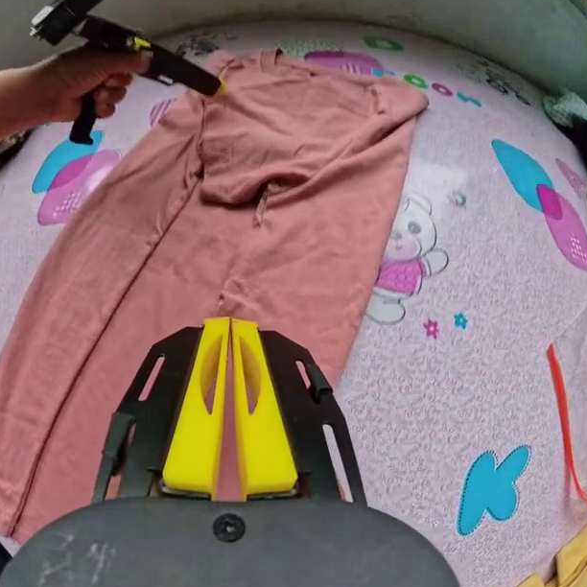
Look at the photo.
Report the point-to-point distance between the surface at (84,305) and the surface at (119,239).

8.3 centimetres.

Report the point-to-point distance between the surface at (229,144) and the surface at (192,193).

7.2 centimetres.

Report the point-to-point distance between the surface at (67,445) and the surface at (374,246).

35.9 centimetres.

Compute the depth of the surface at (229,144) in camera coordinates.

27.6 centimetres.

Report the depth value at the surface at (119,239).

24.8 centimetres.

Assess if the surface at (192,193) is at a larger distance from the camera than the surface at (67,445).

Yes.

